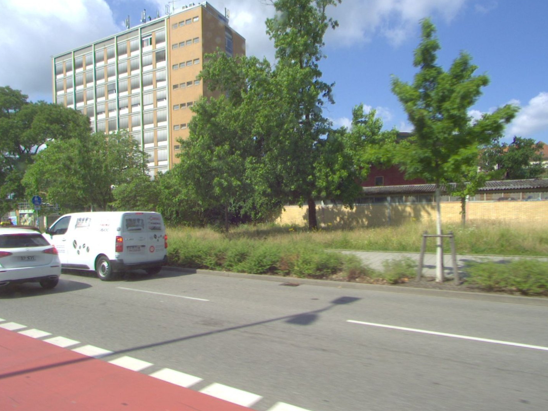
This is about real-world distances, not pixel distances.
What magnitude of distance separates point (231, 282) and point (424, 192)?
22274 mm

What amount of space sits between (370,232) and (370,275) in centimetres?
940

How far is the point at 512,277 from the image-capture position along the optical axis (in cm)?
793

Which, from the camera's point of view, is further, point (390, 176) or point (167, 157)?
point (167, 157)

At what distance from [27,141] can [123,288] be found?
171 feet

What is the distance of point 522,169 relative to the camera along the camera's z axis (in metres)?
82.9

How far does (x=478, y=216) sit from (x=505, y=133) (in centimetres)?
2101

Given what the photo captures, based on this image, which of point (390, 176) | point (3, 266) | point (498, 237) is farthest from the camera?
point (390, 176)

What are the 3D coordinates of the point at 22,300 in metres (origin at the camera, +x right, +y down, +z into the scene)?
(-5.03, 1.83, 7.26)

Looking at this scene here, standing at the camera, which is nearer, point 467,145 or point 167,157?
point 467,145

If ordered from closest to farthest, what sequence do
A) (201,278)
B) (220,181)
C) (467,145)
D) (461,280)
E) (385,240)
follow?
(467,145) < (461,280) < (201,278) < (385,240) < (220,181)

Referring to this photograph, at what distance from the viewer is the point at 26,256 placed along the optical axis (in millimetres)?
7987

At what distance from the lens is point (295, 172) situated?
2042cm

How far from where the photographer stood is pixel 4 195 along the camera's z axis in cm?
4941

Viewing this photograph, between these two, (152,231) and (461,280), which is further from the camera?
(152,231)

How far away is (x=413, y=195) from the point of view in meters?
28.7

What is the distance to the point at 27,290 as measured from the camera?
27.5 feet

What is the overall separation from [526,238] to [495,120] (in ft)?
28.1

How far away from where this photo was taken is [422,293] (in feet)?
27.2

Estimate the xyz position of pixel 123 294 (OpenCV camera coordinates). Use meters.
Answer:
(-3.31, 1.88, 8.11)

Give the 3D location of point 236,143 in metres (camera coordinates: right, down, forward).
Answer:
(-2.17, -3.44, 21.98)

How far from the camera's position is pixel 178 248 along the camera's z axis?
12.9 meters

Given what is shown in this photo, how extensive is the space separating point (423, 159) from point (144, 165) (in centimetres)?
2673
